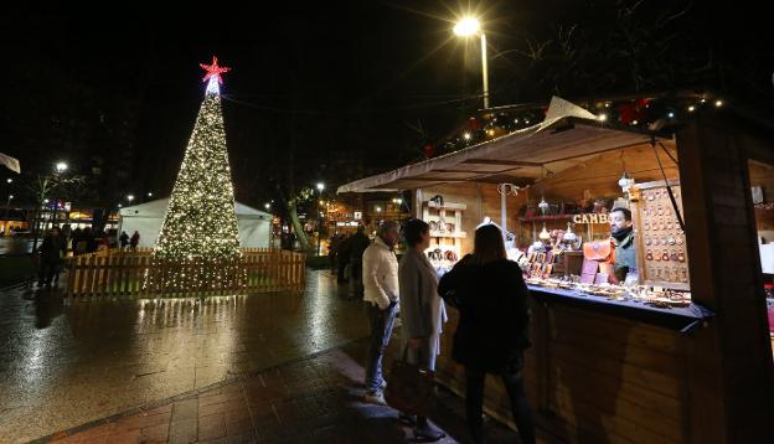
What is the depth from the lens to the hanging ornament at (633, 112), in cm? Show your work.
Edge pixels: (617, 106), (648, 106)
True span parallel to the image plane ≈ 27.9 cm
Span in pixels = 648 - 617 = 31 px
Focal length ≈ 350 px
Distance from the camera = focal length * true span / span in pixels = 350 * 27.9 / 31 = 315.0 cm
